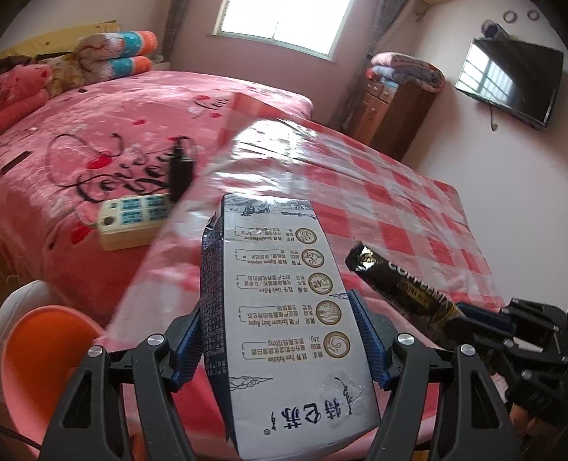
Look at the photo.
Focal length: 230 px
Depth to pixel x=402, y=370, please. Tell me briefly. About 2.2 inches.
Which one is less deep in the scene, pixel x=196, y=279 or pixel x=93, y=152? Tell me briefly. pixel x=196, y=279
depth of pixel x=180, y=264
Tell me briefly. 7.1 inches.
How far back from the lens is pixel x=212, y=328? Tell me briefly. I'd say 3.1 inches.
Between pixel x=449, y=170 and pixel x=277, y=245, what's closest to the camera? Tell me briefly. Pixel x=277, y=245 is the nearer one.
